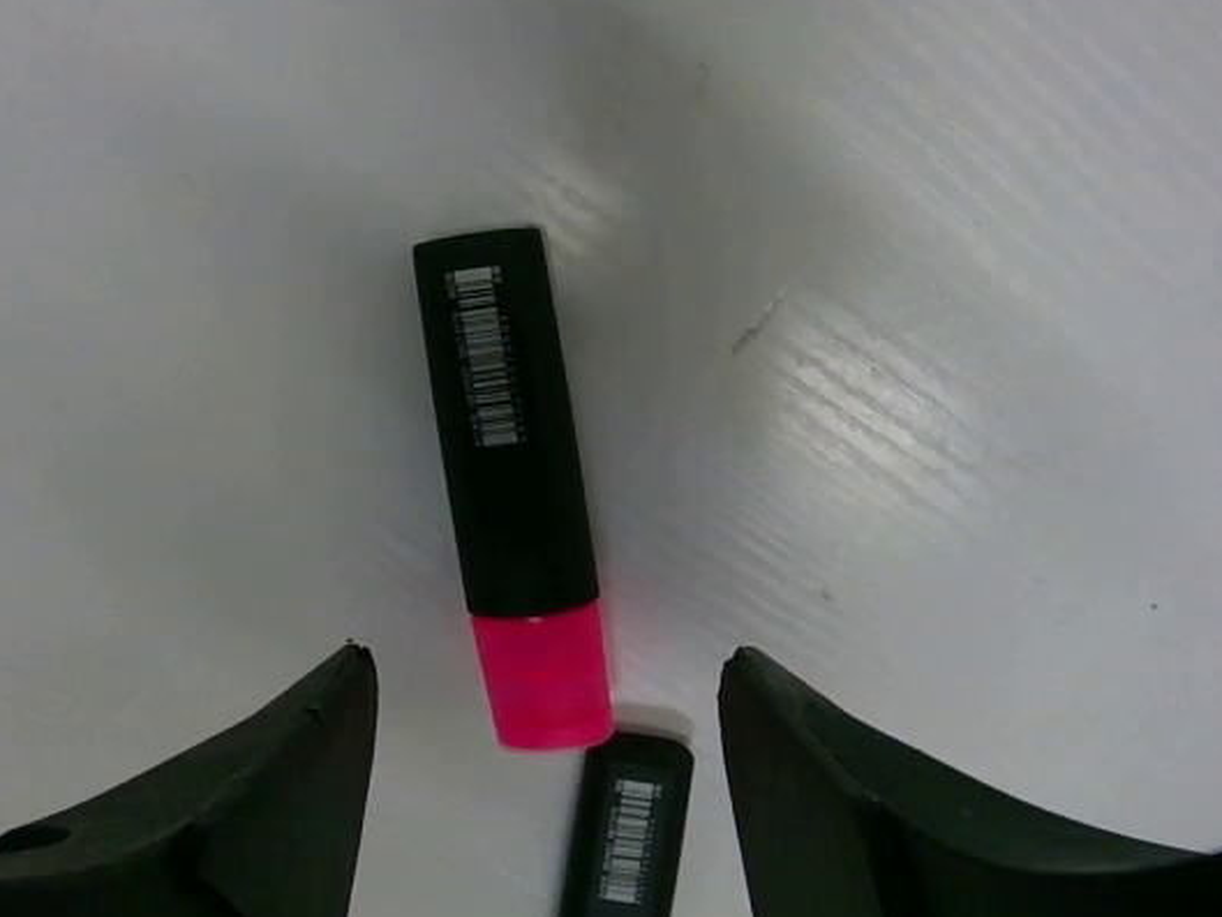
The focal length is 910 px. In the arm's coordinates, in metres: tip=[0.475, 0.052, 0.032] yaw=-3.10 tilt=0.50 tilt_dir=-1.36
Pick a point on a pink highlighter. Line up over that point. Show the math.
Pink highlighter: pixel (513, 502)
Where the gripper would land: (563, 588)
Error right in the picture ≈ -0.009 m
Error up in the picture ≈ 0.017 m
Picture right, in the arm's axes = (cos(yaw), sin(yaw)) = (cos(-3.10), sin(-3.10)) = (-0.999, -0.042)
Picture up, in the arm's axes = (-sin(yaw), cos(yaw)) = (0.042, -0.999)
Move = error right * picture right + error up * picture up = -0.009 * (-0.999, -0.042) + 0.017 * (0.042, -0.999) = (0.010, -0.017) m
Goal = tip + move = (0.475, 0.052) + (0.010, -0.017) = (0.485, 0.035) m
Length of the move = sqrt(0.010^2 + (-0.017)^2) = 0.01972 m
Lined up before the move (within 0.02 m)? 0.01972 < 0.02, so yes
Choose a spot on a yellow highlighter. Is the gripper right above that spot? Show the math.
Yellow highlighter: pixel (606, 895)
Where the gripper would land: (563, 588)
Error right in the picture ≈ 0.010 m
Error up in the picture ≈ -0.079 m
Picture right, in the arm's axes = (cos(yaw), sin(yaw)) = (cos(-3.10), sin(-3.10)) = (-0.999, -0.042)
Picture up, in the arm's axes = (-sin(yaw), cos(yaw)) = (0.042, -0.999)
Move = error right * picture right + error up * picture up = 0.010 * (-0.999, -0.042) + (-0.079) * (0.042, -0.999) = (-0.013, 0.079) m
Goal = tip + move = (0.475, 0.052) + (-0.013, 0.079) = (0.462, 0.131) m
Length of the move = sqrt((-0.013)^2 + 0.079^2) = 0.080 m
Lined up (within 0.02 m)? 0.080 >= 0.02, so no
